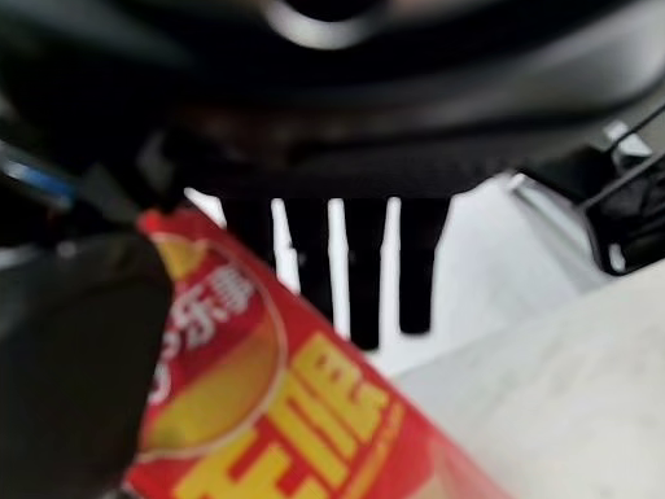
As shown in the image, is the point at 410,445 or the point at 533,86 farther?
the point at 410,445

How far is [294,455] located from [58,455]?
0.045 metres

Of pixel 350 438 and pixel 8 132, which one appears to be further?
pixel 350 438

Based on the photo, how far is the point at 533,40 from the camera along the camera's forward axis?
0.156ft

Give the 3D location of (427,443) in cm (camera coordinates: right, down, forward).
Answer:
(2.4, 5.0, 9.6)

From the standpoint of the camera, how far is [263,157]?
0.204ft

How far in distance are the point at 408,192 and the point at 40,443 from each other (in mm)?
77

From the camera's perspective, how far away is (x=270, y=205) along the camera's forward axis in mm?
117

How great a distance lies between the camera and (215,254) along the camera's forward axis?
0.107 metres

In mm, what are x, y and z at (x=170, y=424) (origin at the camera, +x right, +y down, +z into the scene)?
(-36, 39, 86)

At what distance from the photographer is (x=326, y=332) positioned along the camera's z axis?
4.15 inches

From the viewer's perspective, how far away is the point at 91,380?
0.220ft

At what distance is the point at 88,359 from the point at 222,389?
3.2 centimetres

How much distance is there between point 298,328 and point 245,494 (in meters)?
0.039

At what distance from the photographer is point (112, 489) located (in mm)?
75

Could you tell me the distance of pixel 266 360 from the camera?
0.096 m

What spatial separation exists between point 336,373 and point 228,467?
0.106 feet

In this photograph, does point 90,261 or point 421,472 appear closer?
point 90,261

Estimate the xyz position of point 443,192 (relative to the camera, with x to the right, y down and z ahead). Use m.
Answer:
(0.023, -0.012, 0.082)

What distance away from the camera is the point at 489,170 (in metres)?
0.069
